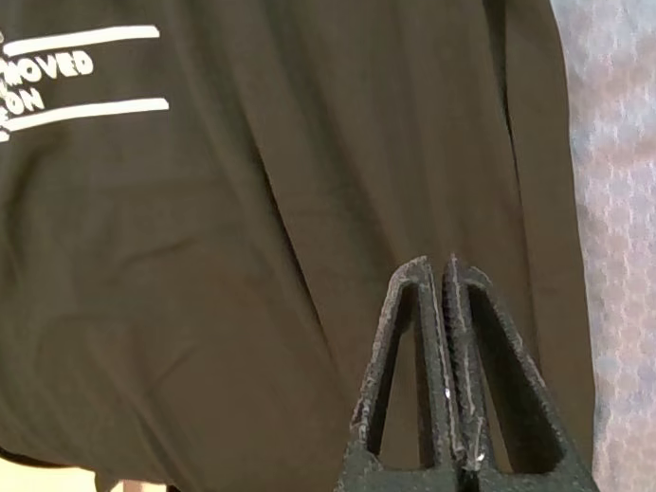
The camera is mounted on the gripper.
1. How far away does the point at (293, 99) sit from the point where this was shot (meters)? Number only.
0.210
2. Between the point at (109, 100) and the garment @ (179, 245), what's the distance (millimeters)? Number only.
60
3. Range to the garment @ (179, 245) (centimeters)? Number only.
24.8
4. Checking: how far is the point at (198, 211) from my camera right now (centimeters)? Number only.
24.0
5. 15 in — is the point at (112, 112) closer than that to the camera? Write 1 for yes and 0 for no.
1
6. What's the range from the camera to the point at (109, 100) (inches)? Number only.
9.7
